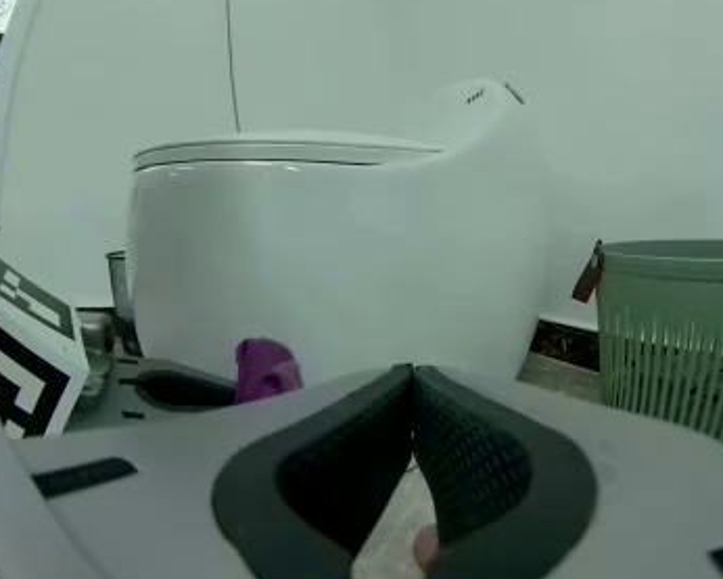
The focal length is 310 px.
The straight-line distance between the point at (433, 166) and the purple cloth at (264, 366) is 25.5 cm.
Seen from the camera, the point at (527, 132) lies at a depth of 39.8 cm.
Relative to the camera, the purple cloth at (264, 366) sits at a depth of 21.6 cm.
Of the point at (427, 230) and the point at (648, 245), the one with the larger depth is the point at (648, 245).
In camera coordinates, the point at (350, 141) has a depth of 28.8 cm.
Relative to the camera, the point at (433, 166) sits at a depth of 31.8 cm.
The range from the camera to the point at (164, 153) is 27.0 cm.
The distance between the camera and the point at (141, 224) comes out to 30.0 cm.
